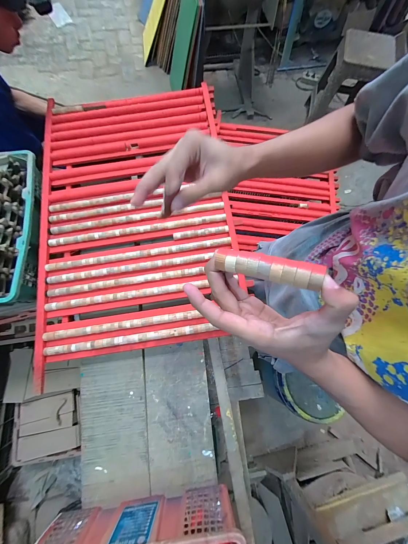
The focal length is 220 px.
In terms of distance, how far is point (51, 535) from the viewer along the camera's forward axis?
0.499 metres

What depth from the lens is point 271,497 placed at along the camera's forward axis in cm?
104.1

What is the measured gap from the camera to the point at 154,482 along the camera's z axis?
578 mm

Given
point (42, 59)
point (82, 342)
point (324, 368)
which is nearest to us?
point (324, 368)

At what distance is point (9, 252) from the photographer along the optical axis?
658 mm

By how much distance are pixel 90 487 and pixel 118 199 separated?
0.812 metres

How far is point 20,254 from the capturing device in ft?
1.984

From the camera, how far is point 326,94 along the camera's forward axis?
1.446m

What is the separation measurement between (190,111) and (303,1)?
1906 millimetres

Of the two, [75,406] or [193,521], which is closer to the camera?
[193,521]

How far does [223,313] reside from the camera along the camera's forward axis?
0.196 metres

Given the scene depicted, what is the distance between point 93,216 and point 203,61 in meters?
1.978

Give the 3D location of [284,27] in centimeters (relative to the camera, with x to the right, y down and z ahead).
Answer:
(62.5, -189.3, 167.9)

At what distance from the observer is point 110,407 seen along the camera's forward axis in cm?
61.1

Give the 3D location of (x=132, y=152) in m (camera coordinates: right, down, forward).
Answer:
(-0.251, -0.419, 0.756)

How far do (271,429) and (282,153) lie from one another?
4.359ft

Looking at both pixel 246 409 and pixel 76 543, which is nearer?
pixel 76 543

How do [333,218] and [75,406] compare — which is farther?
[75,406]

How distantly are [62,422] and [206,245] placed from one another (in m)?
1.090

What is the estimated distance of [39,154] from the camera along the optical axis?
84.1 cm

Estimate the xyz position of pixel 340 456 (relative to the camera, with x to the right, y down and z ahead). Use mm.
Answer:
(687, 925, 1089)

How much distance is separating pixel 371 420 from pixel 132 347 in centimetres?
52.5

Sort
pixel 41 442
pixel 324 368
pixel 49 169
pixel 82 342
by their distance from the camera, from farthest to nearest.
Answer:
pixel 41 442, pixel 49 169, pixel 82 342, pixel 324 368
